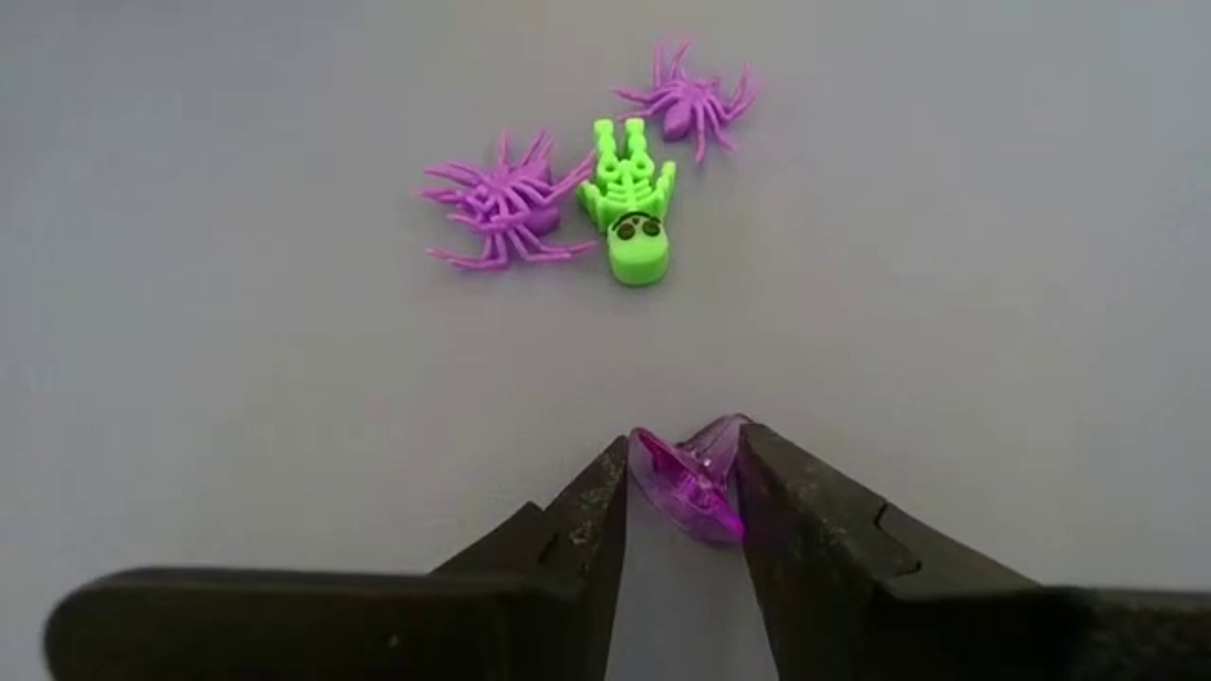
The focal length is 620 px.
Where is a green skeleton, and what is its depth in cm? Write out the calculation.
Position in the image: (625, 201)
Edges: (579, 197), (666, 204)
Size in pixels = √((666 - 579)² + (204 - 197)²) = 87 px
Actual size ≈ 1.7 cm
Distance from the camera = focal length × actual size / size in pixels = 620 × 1.7 / 87 = 12.1 cm
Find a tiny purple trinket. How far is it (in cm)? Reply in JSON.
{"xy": [678, 471], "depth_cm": 10.2}
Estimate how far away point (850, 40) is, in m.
0.149
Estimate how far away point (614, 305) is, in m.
0.119
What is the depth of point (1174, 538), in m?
0.106
